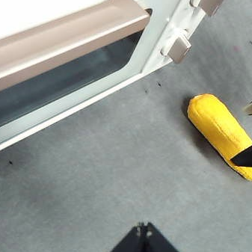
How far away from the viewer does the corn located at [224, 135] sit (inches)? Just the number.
16.6
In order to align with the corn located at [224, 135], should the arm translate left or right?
right
